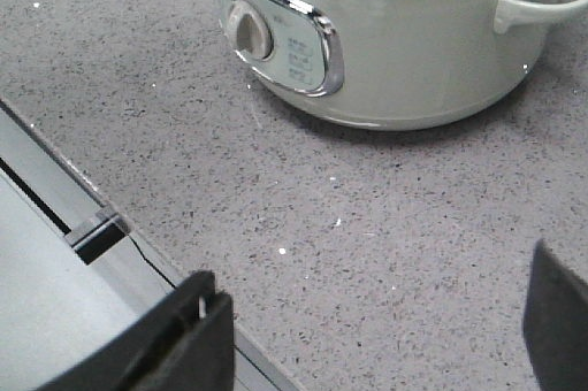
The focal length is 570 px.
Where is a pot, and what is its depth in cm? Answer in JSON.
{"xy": [369, 55], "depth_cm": 33.3}
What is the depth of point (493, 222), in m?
0.370
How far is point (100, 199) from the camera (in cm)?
38.5
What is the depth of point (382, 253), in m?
0.355
